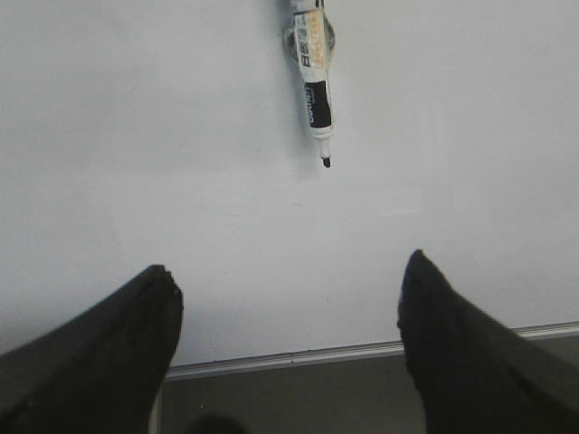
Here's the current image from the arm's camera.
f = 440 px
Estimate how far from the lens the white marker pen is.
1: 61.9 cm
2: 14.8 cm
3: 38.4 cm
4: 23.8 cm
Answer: 4: 23.8 cm
